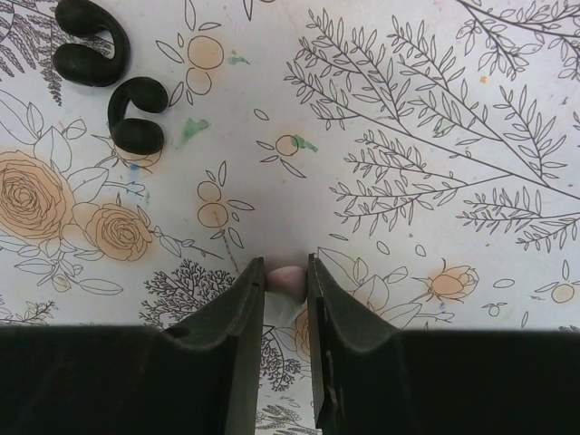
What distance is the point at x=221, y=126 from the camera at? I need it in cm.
13.3 cm.
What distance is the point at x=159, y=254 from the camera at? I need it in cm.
15.5 cm.
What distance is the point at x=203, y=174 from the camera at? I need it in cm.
14.0 cm.
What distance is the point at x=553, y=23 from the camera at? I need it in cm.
11.5 cm.
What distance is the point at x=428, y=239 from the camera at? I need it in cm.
14.5 cm.
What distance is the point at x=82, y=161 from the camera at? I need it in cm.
14.1 cm.
